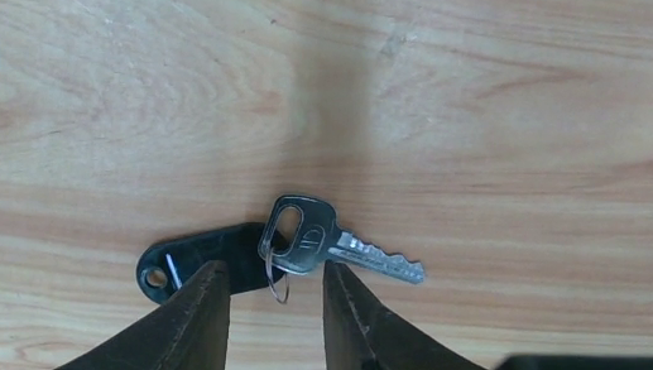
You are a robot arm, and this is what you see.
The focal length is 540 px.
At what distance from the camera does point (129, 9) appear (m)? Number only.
0.14

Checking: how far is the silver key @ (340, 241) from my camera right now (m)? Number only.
0.17

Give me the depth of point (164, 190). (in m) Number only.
0.16

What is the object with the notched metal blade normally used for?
It is normally used to open and close a lock.

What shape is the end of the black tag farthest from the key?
That end of the tag is rounded.

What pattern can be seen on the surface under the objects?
It has a streaky wood grain pattern.

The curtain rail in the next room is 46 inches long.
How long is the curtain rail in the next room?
46 inches

